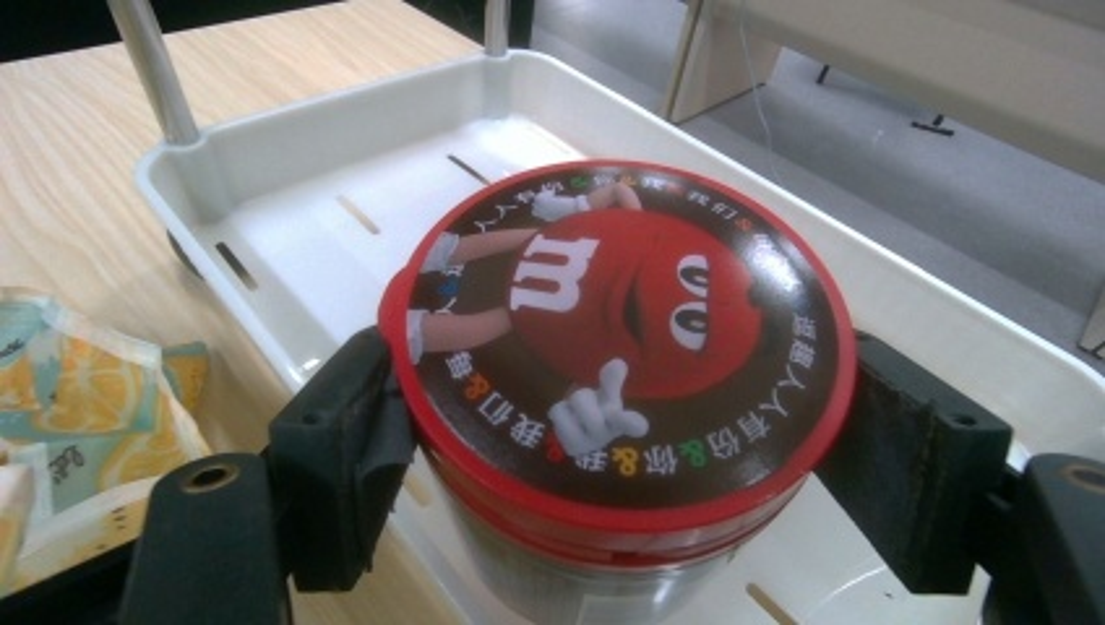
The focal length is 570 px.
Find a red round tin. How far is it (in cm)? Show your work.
Location: (616, 324)
Edges: (422, 434), (834, 287)
Apparent size = √((834 − 422)² + (434 − 287)²) = 437 px
Physical size ≈ 6.5 cm
Depth = focal length × physical size ÷ apparent size = 570 × 6.5 ÷ 437 = 8.5 cm
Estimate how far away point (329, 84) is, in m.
0.420
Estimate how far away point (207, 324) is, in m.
0.257
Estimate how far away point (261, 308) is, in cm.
22.2
